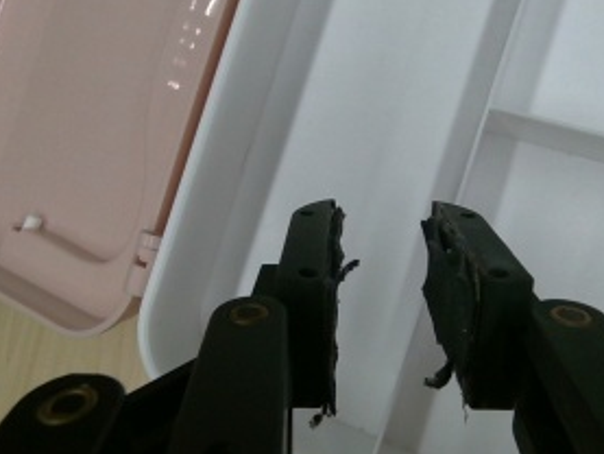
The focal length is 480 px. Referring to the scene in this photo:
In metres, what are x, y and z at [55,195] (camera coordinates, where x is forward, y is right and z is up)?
(0.213, -0.106, 0.014)

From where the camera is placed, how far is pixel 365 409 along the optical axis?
0.158 meters

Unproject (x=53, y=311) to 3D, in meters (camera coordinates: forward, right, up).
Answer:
(0.180, -0.089, -0.030)

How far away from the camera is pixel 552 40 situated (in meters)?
0.145

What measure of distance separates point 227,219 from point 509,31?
0.373 feet

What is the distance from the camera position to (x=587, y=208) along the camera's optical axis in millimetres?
138

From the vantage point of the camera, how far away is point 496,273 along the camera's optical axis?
74 mm

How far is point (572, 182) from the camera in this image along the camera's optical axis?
139 millimetres

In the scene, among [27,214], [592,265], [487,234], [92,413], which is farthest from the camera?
[27,214]

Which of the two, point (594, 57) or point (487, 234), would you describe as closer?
point (487, 234)

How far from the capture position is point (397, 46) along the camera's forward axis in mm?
160

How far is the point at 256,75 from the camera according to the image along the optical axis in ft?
0.516

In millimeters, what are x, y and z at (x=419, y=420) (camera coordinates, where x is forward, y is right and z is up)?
(152, 39, -63)

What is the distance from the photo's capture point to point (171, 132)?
0.190m

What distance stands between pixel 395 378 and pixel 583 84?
0.369 feet

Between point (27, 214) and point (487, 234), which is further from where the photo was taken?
point (27, 214)

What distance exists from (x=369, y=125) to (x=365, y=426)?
10.2 cm

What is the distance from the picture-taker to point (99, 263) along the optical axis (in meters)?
0.190

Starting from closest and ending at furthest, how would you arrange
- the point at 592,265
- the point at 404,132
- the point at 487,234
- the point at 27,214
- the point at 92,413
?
the point at 92,413, the point at 487,234, the point at 592,265, the point at 404,132, the point at 27,214

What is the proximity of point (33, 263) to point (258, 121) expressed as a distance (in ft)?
0.362

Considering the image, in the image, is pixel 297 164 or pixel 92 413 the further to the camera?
pixel 297 164

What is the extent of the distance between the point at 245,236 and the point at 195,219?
26mm

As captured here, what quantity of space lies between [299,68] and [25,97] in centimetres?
13.7
